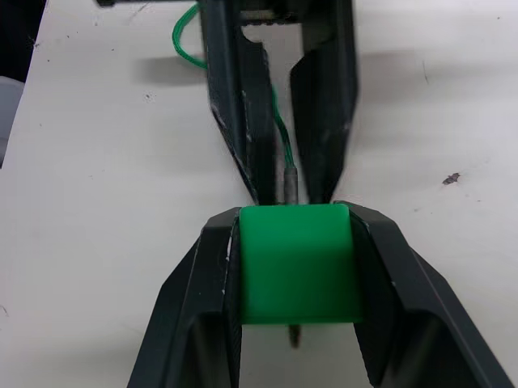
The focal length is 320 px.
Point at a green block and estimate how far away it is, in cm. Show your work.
Position in the image: (299, 279)
Opposite edges: (299, 205), (302, 324)
Size in the image = sqrt((302 - 299)^2 + (324 - 205)^2) = 119 px
Real size: about 2.8 cm
Distance = focal length * real size / size in the image = 320 * 2.8 / 119 = 7.5 cm
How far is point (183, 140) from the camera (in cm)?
11.3
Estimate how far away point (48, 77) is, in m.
0.130
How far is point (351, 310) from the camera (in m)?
0.070
